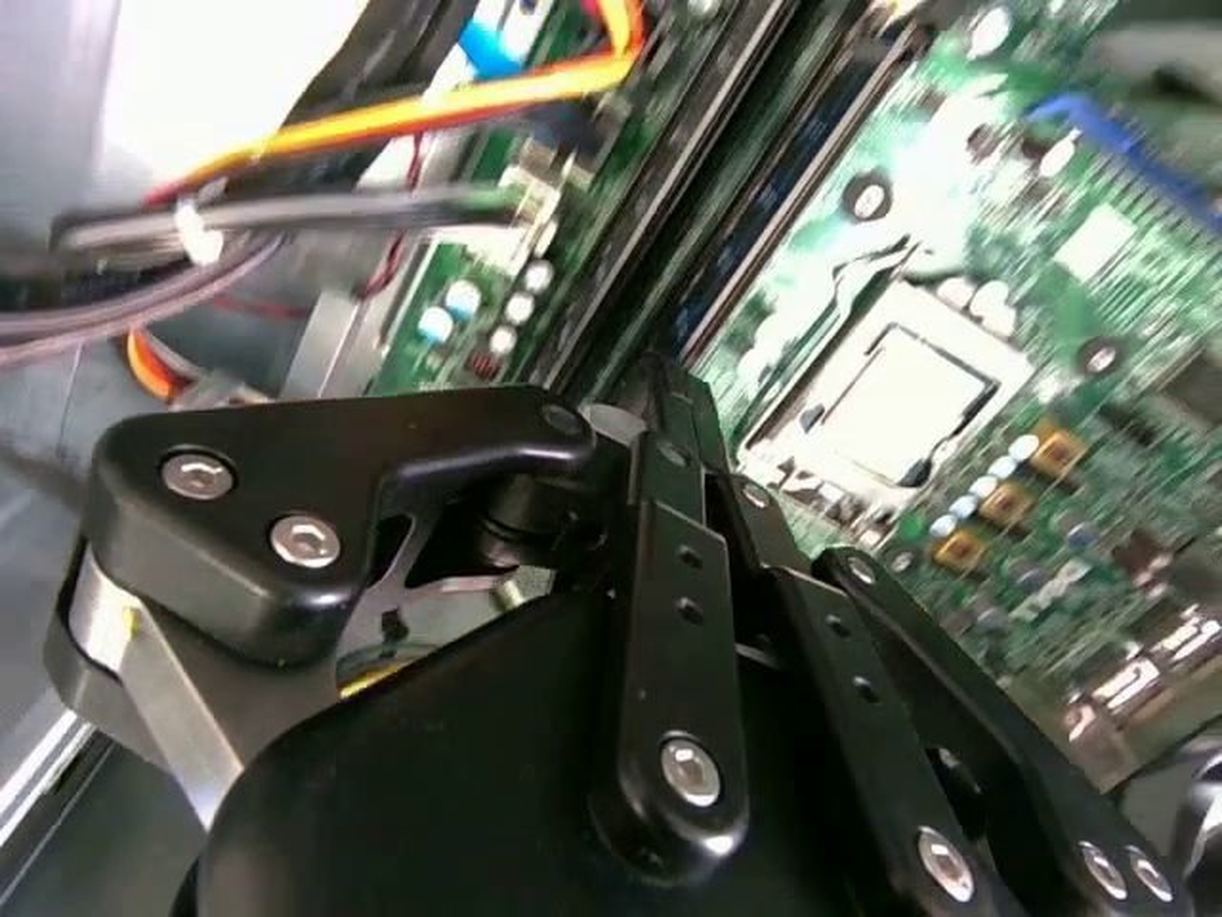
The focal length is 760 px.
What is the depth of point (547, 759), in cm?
6.8
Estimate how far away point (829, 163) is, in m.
0.166
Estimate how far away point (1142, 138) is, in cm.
14.6
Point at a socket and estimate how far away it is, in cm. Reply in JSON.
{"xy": [900, 404], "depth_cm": 19.1}
